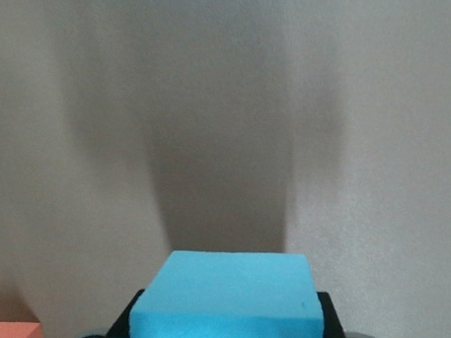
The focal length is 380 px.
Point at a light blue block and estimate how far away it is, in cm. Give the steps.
Location: (227, 324)
Edge pixels: (130, 330), (322, 330)
Apparent span = 322 − 130 = 192 px
Real span ≈ 6.1 cm
Distance = focal length × real span / apparent span = 380 × 6.1 / 192 = 12.1 cm
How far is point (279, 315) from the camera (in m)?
0.12
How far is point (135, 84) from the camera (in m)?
0.20
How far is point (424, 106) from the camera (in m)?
0.20
